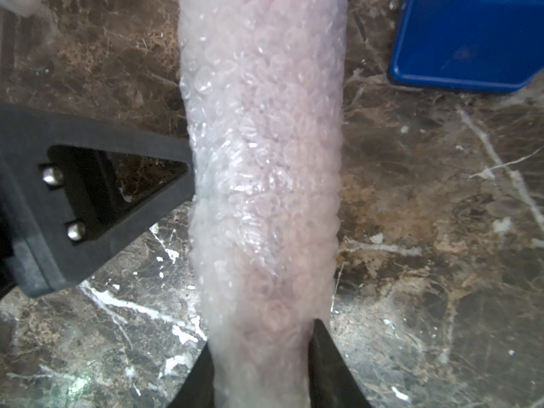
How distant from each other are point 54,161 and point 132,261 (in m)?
0.098

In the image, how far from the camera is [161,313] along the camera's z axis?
161mm

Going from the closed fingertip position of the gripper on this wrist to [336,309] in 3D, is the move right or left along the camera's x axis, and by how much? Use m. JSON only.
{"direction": "right", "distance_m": 0.039}

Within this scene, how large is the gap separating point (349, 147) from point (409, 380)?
13.0 cm

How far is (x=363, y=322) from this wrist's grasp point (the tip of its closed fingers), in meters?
0.070

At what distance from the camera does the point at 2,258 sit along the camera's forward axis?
3.21 inches

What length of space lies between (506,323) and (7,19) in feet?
1.246

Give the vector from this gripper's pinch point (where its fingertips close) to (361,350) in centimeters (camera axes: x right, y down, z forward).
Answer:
(5.4, 3.1, 4.2)

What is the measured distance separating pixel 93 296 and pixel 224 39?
0.624ft

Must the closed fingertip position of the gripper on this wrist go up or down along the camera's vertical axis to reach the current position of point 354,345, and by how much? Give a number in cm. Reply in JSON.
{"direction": "down", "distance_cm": 2.9}

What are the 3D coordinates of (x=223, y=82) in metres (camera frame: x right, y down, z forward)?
(-0.017, -0.041, 0.082)

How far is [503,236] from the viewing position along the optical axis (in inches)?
4.76

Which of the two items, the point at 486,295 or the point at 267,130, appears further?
the point at 486,295

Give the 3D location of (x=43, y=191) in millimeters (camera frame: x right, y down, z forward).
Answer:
(-81, -4, 80)

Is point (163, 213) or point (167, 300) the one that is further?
point (167, 300)

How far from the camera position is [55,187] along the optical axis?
8.4cm

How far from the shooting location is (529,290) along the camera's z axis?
12.0cm

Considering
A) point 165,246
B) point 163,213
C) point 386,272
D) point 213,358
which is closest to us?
point 213,358

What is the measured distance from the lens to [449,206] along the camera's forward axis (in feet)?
0.408

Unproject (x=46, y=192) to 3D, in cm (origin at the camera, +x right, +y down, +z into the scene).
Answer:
(-8.1, -0.4, 8.1)

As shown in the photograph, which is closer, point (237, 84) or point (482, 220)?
point (237, 84)

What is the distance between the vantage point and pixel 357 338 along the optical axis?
5.40 inches

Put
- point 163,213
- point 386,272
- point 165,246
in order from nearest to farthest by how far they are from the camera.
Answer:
point 163,213 < point 386,272 < point 165,246

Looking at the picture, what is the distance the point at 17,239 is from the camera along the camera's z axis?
0.264ft

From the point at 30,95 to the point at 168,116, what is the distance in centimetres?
11.8

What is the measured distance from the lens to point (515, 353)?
123 millimetres

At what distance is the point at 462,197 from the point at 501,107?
46 millimetres
